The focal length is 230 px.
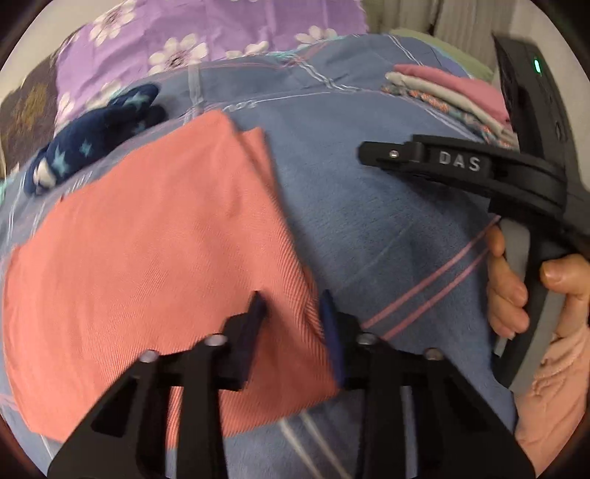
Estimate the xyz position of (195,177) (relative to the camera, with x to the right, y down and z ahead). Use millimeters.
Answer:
(-82, -53, 178)

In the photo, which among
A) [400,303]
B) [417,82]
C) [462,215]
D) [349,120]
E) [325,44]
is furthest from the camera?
[325,44]

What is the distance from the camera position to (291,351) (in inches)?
4.19

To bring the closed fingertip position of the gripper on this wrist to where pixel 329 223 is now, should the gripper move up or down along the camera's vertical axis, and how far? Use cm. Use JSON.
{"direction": "up", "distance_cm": 4.5}

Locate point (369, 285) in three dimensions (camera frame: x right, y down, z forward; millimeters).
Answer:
(47, 28, 132)

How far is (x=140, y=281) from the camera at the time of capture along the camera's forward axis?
132 millimetres

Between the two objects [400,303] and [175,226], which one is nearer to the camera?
[400,303]

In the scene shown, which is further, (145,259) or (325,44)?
(325,44)

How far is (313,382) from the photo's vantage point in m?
0.099

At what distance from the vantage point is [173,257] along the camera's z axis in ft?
0.464

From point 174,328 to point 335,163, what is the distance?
6.67 inches

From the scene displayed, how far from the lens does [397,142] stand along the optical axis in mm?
191

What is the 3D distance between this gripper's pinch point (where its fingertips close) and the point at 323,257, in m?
0.032

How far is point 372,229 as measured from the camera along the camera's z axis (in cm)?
15.0

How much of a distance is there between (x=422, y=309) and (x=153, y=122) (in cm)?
46.9

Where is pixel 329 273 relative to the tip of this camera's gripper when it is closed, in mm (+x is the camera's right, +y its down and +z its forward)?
(23, -14, 6)

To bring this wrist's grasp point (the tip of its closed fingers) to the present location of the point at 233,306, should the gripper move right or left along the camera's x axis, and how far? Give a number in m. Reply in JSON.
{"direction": "left", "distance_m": 0.034}

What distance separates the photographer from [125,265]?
0.456ft

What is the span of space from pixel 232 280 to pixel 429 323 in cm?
12.5

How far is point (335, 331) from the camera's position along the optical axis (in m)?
0.087

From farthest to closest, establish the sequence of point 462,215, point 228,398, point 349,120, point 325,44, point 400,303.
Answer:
point 325,44 → point 349,120 → point 462,215 → point 400,303 → point 228,398

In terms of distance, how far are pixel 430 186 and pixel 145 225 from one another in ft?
0.785

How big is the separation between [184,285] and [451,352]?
17.7 cm

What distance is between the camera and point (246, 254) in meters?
0.139

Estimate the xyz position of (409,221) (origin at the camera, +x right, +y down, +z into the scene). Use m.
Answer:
(0.085, -0.013, 0.151)

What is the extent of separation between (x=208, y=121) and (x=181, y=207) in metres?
0.124
